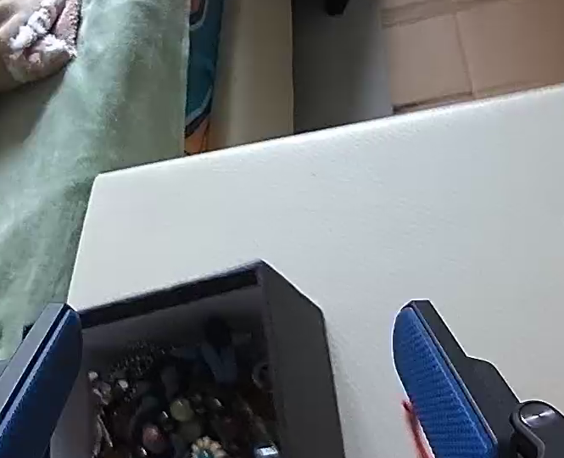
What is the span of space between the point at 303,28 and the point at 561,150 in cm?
80.6

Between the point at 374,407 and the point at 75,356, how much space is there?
115 mm

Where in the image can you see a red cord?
(421, 443)

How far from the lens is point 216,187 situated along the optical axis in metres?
0.252

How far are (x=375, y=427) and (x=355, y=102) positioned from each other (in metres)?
0.682

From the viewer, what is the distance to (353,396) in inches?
7.38

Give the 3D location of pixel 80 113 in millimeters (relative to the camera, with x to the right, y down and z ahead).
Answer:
(-139, -79, 335)

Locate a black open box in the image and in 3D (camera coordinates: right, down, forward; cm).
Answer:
[312,441], at (1.0, 6.5, 15.0)

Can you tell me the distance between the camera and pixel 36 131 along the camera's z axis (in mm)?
343

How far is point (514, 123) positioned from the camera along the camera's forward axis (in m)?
0.201

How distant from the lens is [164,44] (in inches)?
16.04

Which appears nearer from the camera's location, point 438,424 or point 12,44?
point 438,424

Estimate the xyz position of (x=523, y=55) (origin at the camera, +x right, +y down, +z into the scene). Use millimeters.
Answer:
(371, -250, 698)

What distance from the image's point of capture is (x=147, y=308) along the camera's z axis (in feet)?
0.573

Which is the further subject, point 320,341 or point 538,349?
point 320,341

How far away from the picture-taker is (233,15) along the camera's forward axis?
586mm

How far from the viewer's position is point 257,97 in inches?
23.13

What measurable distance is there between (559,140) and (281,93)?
509 mm

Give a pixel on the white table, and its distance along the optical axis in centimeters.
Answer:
(397,187), 21.3 centimeters

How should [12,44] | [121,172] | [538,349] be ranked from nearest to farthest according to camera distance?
[538,349], [121,172], [12,44]
